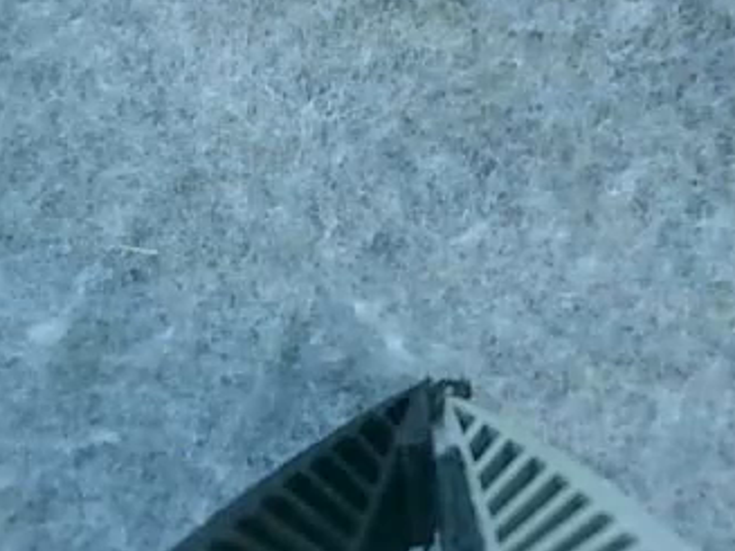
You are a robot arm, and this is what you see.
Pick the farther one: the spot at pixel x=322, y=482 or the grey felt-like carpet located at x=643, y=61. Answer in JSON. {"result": "grey felt-like carpet located at x=643, y=61"}
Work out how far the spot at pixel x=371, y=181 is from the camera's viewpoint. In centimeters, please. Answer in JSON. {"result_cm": 14.1}
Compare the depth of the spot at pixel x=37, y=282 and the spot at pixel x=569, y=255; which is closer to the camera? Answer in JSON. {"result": "spot at pixel x=569, y=255"}
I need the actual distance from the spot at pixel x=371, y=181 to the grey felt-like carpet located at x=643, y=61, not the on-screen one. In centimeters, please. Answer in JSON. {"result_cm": 4.0}
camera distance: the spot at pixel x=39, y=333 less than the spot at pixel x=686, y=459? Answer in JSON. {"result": false}
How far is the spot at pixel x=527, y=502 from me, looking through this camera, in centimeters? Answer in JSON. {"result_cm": 10.2}
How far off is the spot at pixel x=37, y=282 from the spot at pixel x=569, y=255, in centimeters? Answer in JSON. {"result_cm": 7.8}
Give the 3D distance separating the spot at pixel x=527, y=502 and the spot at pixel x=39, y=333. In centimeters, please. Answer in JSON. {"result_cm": 8.3}
